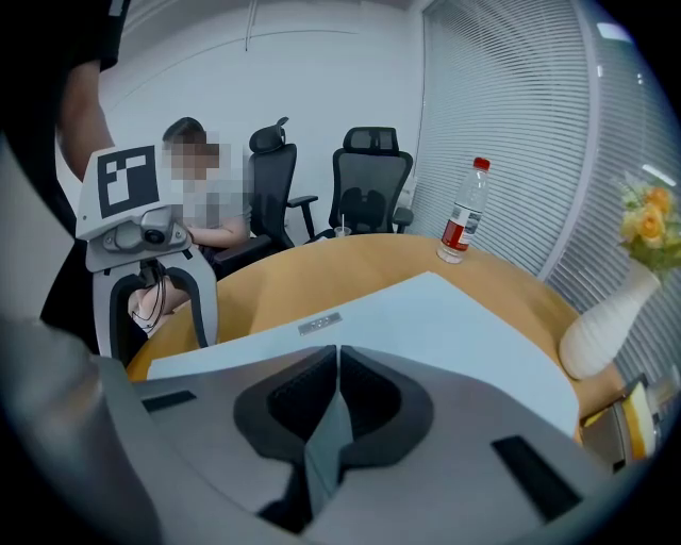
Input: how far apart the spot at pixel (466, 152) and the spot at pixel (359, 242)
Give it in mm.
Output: 858
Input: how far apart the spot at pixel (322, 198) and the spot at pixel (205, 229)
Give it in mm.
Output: 920
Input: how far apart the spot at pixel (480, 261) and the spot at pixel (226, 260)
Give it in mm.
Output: 812
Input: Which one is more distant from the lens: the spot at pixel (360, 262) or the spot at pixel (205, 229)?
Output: spot at pixel (205, 229)
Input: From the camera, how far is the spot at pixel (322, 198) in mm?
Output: 1273
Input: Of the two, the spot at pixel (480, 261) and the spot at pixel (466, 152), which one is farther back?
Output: spot at pixel (466, 152)
